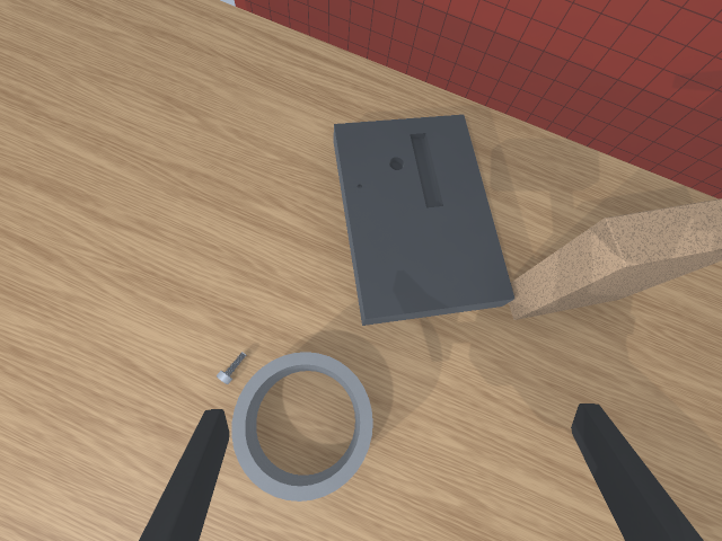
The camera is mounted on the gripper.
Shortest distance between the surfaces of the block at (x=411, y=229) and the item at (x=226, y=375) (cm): 10 centimetres
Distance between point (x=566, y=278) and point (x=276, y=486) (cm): 23 centimetres
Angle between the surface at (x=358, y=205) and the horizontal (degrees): 0 degrees
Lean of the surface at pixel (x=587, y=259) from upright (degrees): 0 degrees
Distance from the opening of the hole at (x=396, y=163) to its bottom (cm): 1 centimetre
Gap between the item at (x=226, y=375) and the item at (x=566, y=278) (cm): 23 centimetres
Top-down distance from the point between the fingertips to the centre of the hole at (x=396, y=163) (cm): 22 centimetres
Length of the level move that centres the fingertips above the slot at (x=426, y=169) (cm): 22 centimetres
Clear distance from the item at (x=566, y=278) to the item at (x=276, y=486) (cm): 15 centimetres
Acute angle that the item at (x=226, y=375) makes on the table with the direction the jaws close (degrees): 53 degrees
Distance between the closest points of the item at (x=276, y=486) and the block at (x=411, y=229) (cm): 4 centimetres
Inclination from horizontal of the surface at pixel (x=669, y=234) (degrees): 0 degrees
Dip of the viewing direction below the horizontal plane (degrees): 71 degrees
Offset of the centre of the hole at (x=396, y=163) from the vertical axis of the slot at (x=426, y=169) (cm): 3 centimetres
